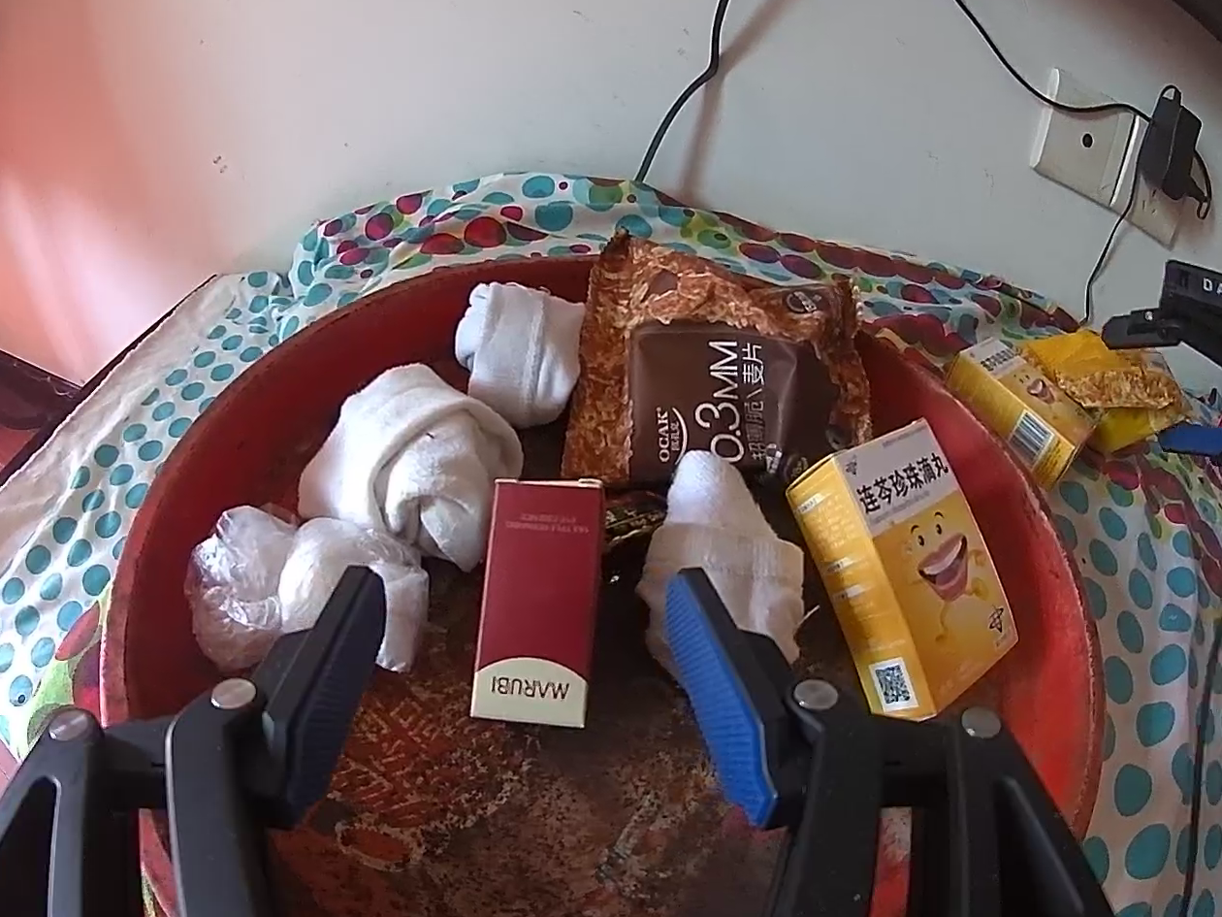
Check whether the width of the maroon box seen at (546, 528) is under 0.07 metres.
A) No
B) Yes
B)
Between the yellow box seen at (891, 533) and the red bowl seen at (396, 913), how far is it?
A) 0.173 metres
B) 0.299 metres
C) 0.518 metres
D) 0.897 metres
A)
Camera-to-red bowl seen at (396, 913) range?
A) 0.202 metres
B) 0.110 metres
B)
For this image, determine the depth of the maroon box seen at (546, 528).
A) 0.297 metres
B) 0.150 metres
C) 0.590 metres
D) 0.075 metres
B)
